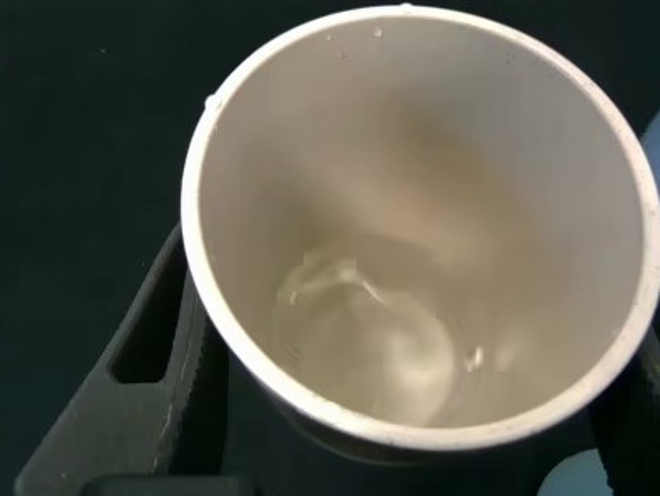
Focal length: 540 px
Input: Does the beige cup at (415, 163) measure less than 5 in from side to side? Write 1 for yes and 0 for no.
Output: 1
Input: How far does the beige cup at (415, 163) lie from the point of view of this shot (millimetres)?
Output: 125 mm
